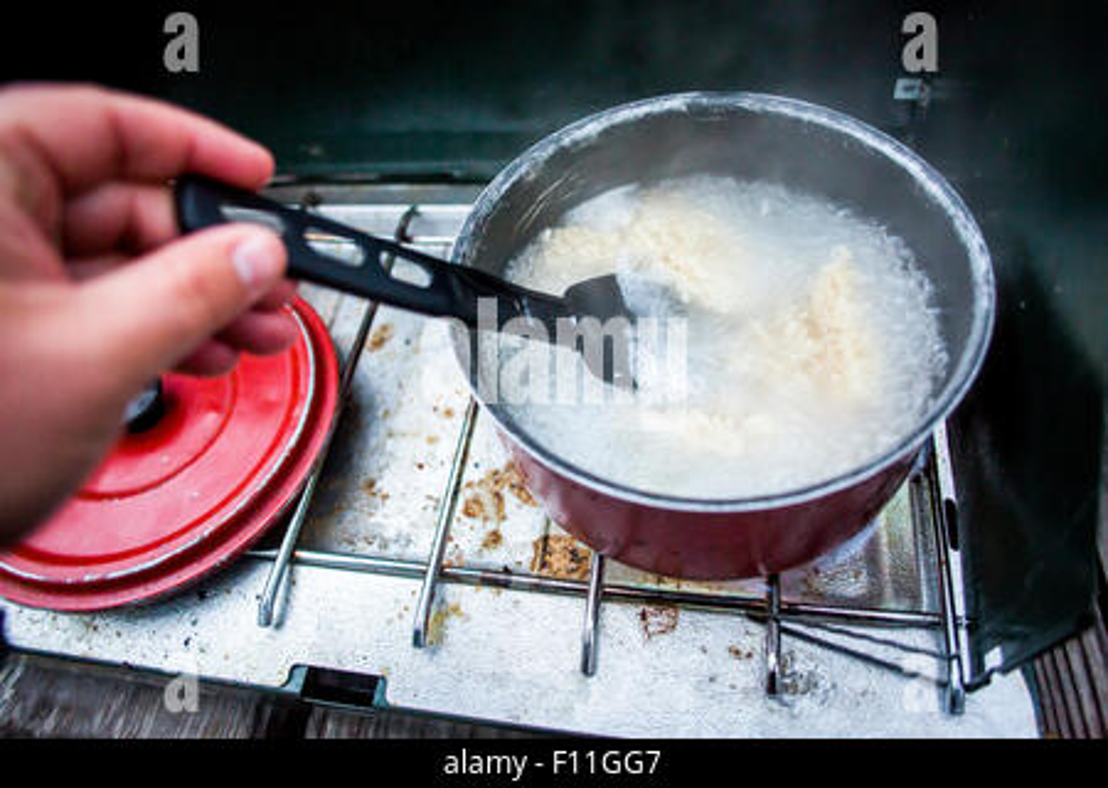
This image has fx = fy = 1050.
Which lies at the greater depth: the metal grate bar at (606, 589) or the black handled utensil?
I'd go with the metal grate bar.
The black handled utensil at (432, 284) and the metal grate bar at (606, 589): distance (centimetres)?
12.8 centimetres
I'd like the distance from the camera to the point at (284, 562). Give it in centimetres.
Estimated at 37.9 centimetres.
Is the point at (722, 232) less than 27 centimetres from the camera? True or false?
False.
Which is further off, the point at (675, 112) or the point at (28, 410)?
Probably the point at (675, 112).
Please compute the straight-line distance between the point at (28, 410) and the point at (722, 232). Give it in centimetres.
About 26.7 centimetres, straight-line.
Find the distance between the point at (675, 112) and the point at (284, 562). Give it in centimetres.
21.9 centimetres or so.
